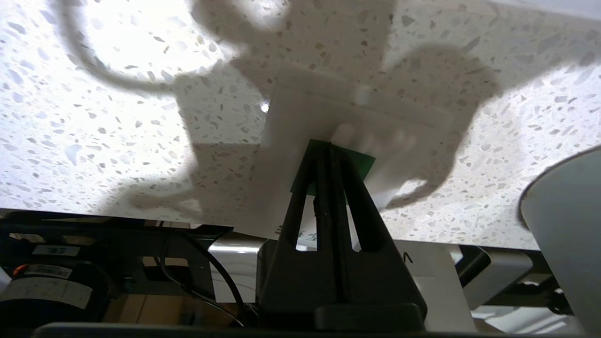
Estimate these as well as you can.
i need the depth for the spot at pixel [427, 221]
approximately 0.170 metres
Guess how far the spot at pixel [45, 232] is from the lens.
approximately 0.299 metres
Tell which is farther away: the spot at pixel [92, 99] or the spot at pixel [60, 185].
the spot at pixel [60, 185]
